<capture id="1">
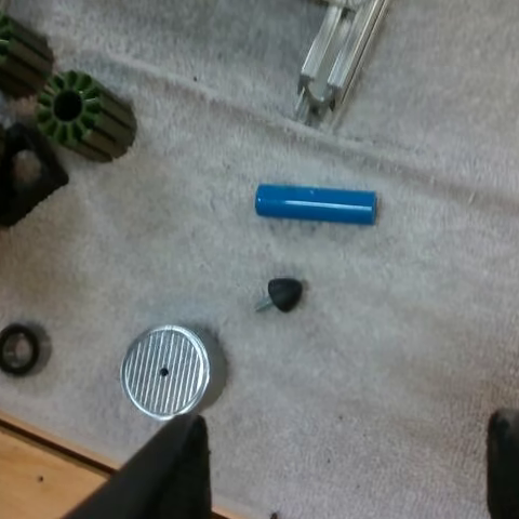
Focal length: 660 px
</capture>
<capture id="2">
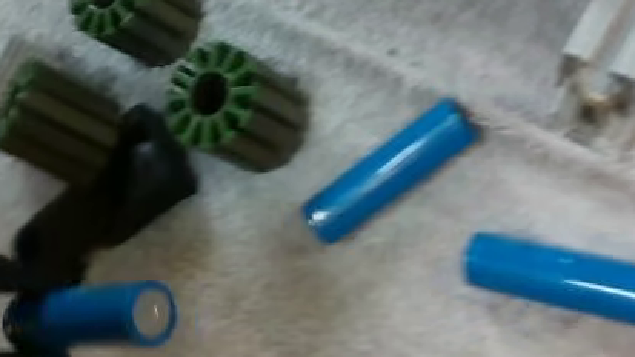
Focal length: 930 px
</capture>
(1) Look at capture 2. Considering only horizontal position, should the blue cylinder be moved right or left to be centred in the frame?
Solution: Left
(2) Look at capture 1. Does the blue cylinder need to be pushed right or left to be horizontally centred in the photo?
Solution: Left
